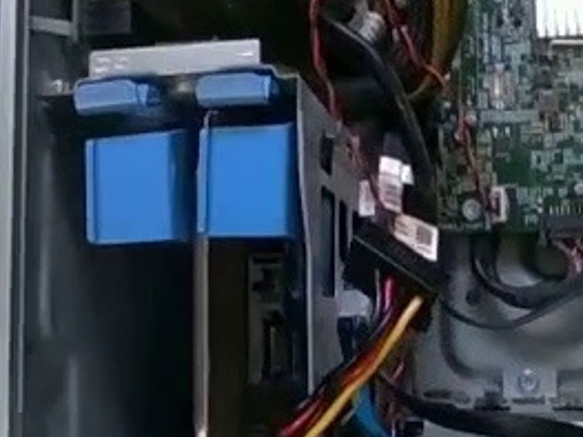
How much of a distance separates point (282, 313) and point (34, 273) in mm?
65

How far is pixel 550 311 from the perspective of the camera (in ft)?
1.08

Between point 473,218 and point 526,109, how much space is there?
0.05 metres

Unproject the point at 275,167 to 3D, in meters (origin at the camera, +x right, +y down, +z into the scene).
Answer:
(-0.004, -0.012, 0.210)

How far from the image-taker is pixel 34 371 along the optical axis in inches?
8.72

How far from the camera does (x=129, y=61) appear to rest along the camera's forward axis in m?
0.22

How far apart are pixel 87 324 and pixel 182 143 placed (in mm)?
64

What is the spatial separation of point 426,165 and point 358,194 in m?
0.03

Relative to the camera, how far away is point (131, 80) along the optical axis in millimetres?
220

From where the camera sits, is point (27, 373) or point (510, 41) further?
point (510, 41)

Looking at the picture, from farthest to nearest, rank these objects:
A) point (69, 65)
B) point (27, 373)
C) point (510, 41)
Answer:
point (510, 41) → point (69, 65) → point (27, 373)

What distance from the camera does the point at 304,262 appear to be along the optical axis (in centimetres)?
21.5

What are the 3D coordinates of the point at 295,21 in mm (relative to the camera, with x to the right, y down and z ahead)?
(2, -75, 341)

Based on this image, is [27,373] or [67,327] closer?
[27,373]

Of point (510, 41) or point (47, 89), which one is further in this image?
point (510, 41)

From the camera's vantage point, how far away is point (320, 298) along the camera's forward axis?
22.4 cm

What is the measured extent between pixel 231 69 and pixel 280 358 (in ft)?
0.23

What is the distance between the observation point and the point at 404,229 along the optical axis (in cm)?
29.3

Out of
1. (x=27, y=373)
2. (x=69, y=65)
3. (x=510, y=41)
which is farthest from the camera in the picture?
(x=510, y=41)

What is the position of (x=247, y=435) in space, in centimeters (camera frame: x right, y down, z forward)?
(-1.0, 5.1, 20.5)

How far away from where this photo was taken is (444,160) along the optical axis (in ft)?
1.10

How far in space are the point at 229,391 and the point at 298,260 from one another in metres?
0.04

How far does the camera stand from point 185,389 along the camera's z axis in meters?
0.31
